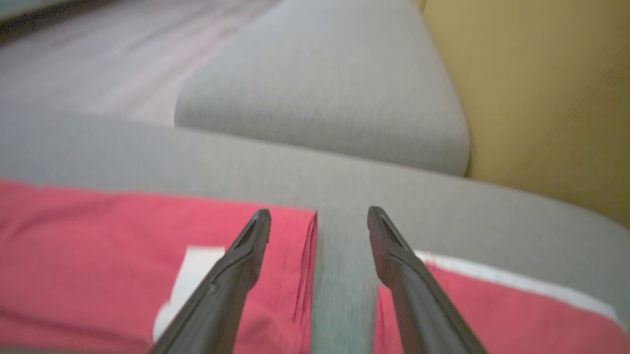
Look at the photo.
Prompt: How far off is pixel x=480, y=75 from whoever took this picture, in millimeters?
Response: ~467 millimeters

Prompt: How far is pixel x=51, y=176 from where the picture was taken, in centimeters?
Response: ~23.4 centimeters

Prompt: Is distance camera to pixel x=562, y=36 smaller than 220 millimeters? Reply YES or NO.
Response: NO

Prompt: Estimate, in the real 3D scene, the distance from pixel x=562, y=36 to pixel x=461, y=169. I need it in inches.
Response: ~8.4 inches

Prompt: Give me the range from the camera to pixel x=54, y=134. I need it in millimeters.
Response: ~287 millimeters

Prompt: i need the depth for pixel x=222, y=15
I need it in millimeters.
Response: ~1802 millimeters

